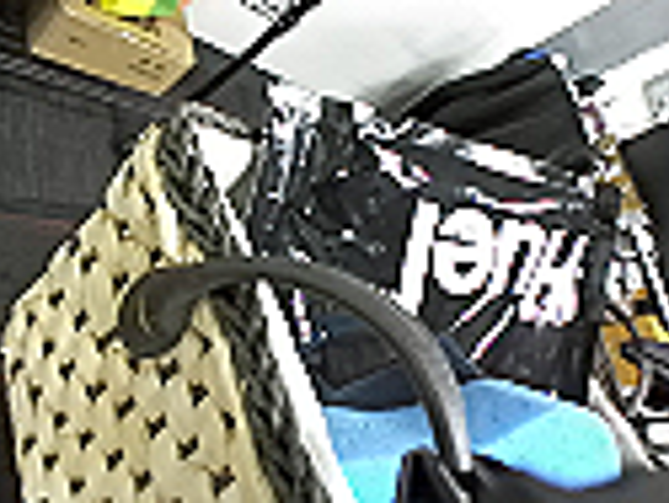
**how far away is the spot at pixel [414, 88] from the camera in this shot
In feet, please.**
Approx. 6.5 feet.

**how far away is the spot at pixel [532, 115] from the camera in this shot
In feet, please.**
Approx. 4.8 feet.

**how far away is the spot at pixel [537, 141] from the camera in this shot
In feet, please.**
Approx. 4.7 feet.

**how far away is the spot at pixel [618, 61] from the camera in this shot
In feet, please.**
Approx. 6.9 feet.

**how far away is the spot at pixel [543, 34] from the camera in this shot
In feet, please.**
Approx. 5.9 feet.

